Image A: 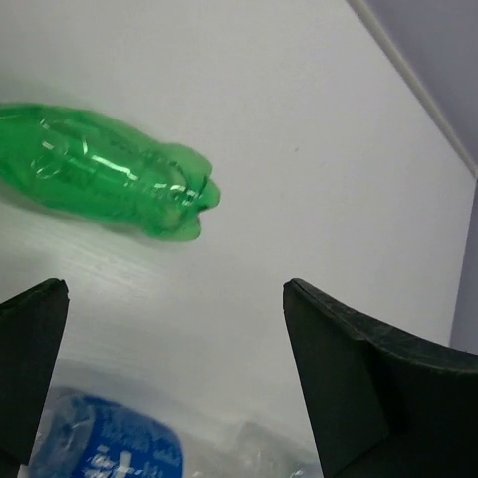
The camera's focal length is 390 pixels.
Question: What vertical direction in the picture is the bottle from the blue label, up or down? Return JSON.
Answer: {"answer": "up"}

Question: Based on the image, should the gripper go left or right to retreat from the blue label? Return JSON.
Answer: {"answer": "right"}

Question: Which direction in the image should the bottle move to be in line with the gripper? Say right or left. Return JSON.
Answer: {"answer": "right"}

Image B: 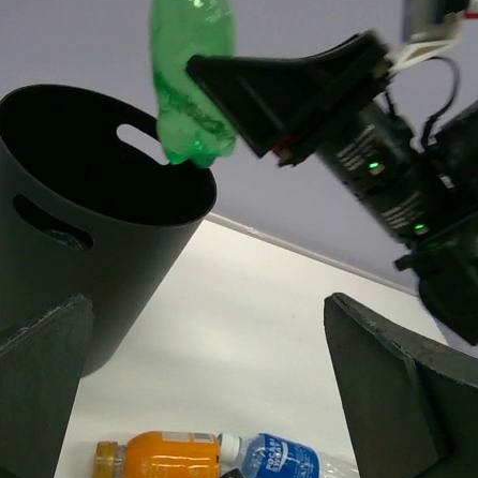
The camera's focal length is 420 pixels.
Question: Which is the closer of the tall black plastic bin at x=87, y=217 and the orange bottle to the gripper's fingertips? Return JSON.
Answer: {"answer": "tall black plastic bin"}

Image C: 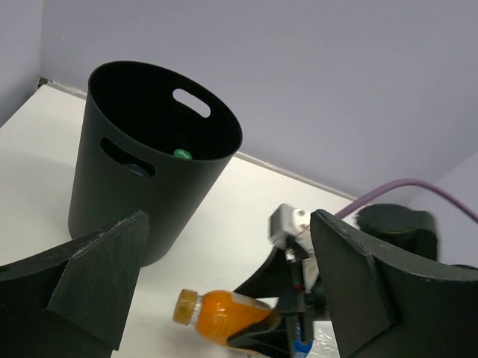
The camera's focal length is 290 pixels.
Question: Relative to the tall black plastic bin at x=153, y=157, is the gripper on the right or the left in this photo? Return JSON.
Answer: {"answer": "right"}

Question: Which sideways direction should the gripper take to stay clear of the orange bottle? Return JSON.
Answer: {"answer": "right"}

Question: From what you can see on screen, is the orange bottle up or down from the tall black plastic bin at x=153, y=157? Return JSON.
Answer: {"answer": "down"}

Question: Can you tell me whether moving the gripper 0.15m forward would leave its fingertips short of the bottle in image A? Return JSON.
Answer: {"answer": false}

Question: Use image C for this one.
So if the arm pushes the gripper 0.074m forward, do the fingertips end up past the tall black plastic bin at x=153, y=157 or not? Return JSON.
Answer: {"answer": false}

